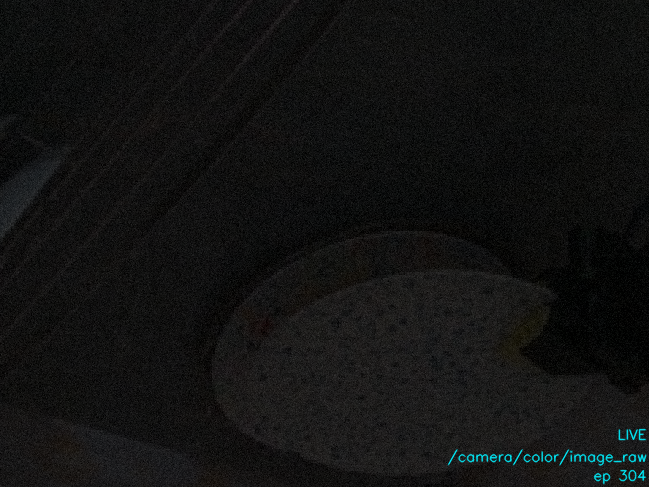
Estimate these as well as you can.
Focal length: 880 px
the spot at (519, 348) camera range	23.4 in
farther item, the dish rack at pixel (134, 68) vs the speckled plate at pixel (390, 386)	The speckled plate
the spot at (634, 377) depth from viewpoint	21.8 in
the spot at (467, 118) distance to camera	23.6 in
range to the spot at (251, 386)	25.1 in
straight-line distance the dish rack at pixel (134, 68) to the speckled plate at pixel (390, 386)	11.6 in
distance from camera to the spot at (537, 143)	24.7 in
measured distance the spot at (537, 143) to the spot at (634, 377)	6.9 in
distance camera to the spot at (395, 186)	24.6 in
